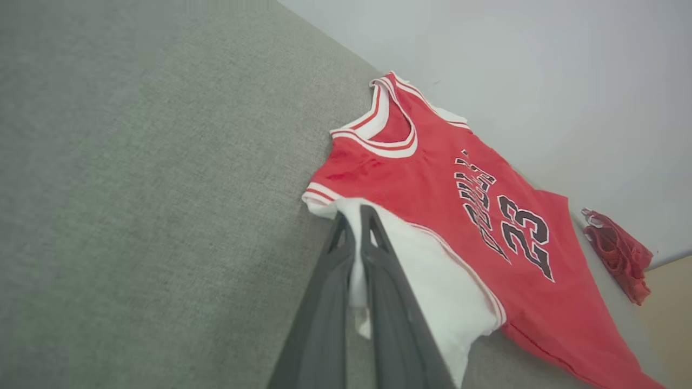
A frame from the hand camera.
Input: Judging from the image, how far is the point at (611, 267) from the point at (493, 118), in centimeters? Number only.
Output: 40.9
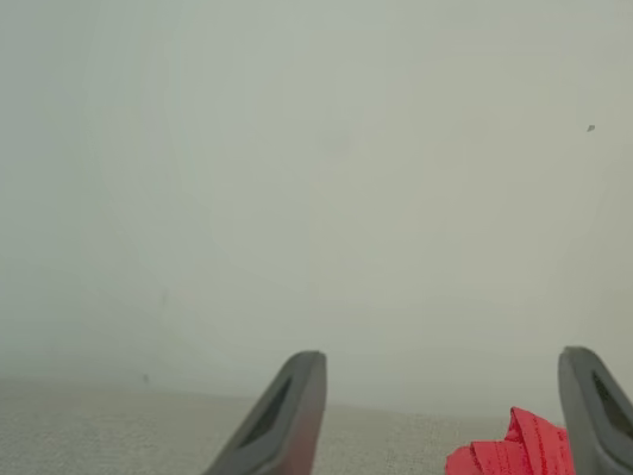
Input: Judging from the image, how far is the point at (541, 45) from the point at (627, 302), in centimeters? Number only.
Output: 24.2
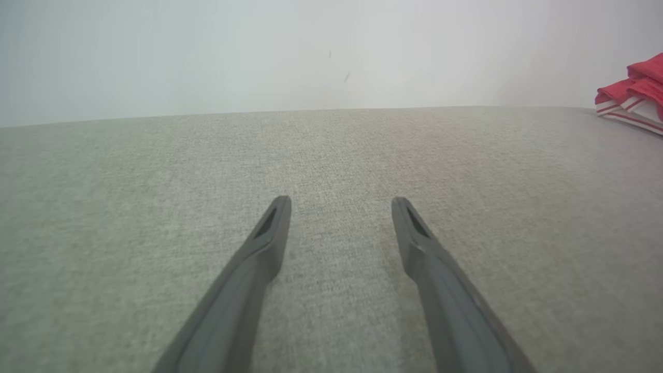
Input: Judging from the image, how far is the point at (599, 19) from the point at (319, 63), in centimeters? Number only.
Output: 70.8
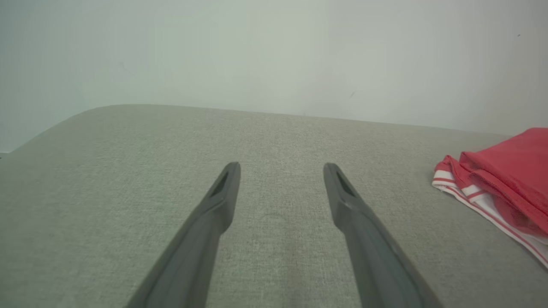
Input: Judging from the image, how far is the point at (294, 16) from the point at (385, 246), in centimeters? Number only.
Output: 52.1
